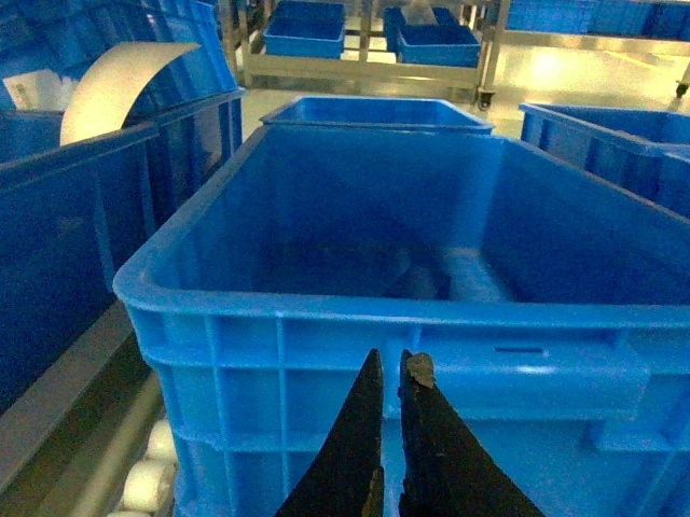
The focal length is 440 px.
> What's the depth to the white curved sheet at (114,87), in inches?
Maybe 18.7 inches.
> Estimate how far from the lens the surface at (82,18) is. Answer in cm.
It's 52.1 centimeters away.
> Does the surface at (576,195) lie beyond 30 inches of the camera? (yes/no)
No
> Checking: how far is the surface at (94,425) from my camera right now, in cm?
Around 32.3 centimeters.
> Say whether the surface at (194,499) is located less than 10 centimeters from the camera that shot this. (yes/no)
No
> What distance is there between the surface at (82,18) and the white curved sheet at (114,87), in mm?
Best guess: 129 millimeters.
